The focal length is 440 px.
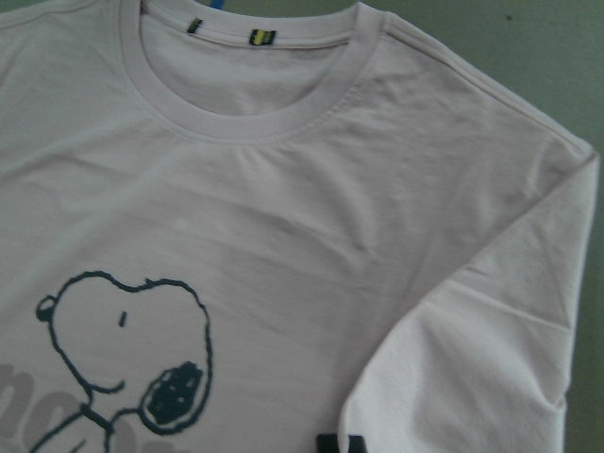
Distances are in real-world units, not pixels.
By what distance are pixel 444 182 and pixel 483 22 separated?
10.3 cm

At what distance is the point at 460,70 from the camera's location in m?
0.251

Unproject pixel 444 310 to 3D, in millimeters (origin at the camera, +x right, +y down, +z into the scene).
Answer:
(68, 41, 212)

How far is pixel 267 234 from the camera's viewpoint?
0.814 ft

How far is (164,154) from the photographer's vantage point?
276 millimetres

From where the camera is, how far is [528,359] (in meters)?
0.202

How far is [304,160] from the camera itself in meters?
0.256

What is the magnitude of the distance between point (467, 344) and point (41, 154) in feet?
0.948

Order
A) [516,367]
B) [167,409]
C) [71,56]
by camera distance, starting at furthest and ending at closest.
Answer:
[71,56]
[167,409]
[516,367]

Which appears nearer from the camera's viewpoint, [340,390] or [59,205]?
[340,390]

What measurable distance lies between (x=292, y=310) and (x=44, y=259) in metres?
0.162

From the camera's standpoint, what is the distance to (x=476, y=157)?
0.237 meters

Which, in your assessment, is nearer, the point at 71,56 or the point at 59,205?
the point at 59,205

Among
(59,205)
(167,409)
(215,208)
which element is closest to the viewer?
(167,409)

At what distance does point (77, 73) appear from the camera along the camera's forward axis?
308 mm

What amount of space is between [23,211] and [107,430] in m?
0.151

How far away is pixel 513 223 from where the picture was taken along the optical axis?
0.224m

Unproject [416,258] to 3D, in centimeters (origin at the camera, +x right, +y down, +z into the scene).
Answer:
(5.9, 1.7, 22.9)

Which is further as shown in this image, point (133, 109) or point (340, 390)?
point (133, 109)

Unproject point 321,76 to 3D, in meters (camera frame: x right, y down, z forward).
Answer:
(0.011, -0.091, 0.268)

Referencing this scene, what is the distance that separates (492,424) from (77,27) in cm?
36.4

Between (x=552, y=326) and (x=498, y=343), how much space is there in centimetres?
2.7

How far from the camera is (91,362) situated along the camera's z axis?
0.249m
